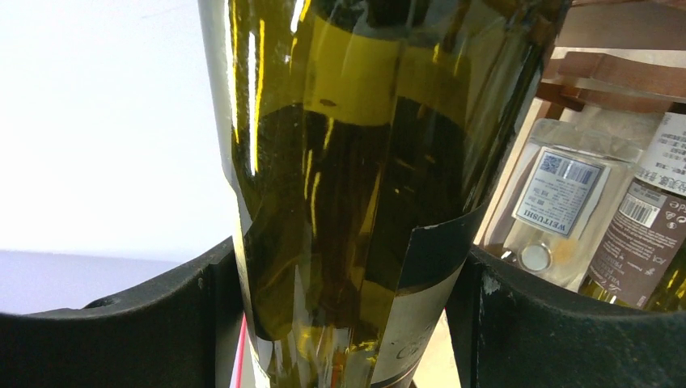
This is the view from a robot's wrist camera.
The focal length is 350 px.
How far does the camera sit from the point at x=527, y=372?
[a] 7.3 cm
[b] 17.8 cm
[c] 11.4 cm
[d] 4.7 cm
a
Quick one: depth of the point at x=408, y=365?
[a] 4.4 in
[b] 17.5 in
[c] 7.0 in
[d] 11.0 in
a
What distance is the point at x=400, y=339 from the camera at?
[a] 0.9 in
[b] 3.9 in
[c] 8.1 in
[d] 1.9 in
b
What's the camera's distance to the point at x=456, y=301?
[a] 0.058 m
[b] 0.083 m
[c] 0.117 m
c
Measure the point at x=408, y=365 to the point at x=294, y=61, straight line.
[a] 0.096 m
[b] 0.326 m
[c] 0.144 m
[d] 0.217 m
a
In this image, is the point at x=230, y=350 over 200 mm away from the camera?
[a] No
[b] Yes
a
